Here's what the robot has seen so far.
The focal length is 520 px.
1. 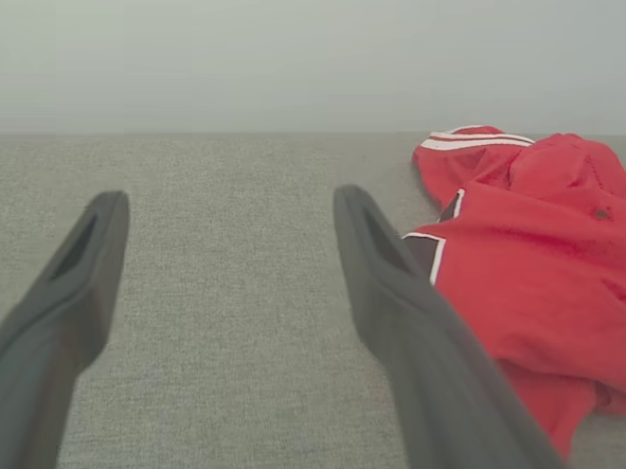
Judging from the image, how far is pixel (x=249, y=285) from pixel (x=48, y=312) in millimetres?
232
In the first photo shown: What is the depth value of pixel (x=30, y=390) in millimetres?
64
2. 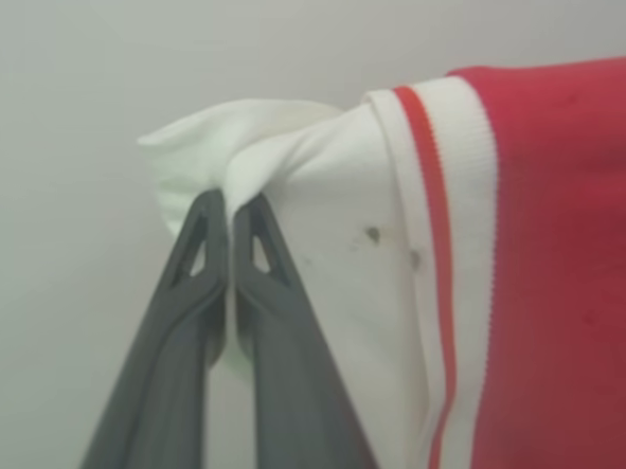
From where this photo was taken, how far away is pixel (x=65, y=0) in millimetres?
284
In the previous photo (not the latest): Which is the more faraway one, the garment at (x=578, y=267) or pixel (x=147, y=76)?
pixel (x=147, y=76)
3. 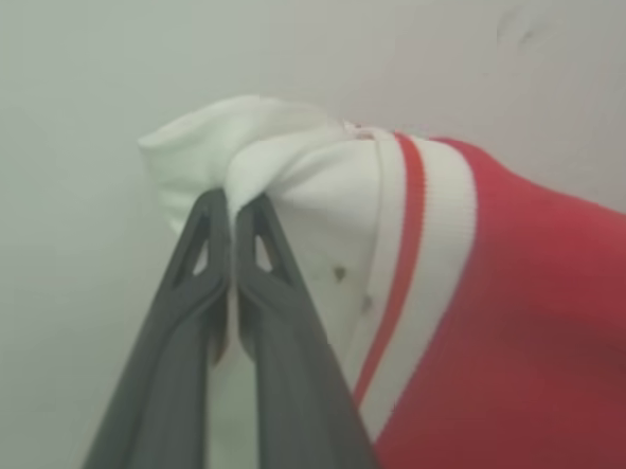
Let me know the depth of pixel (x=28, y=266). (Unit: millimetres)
196
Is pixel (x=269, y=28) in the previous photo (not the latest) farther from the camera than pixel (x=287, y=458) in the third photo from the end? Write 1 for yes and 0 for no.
1
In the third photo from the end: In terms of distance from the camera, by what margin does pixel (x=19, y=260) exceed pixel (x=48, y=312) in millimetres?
223
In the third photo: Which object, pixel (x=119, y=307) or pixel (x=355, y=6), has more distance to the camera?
pixel (x=119, y=307)
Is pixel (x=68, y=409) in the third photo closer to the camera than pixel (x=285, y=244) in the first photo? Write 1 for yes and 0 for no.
1
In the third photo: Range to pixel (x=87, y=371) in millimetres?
222
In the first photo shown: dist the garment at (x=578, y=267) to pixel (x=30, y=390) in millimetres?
242
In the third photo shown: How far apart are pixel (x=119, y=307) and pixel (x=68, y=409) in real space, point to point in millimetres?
59
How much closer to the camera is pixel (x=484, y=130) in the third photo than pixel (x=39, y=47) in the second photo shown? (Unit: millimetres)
83
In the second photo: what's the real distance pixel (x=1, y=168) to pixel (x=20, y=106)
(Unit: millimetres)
44
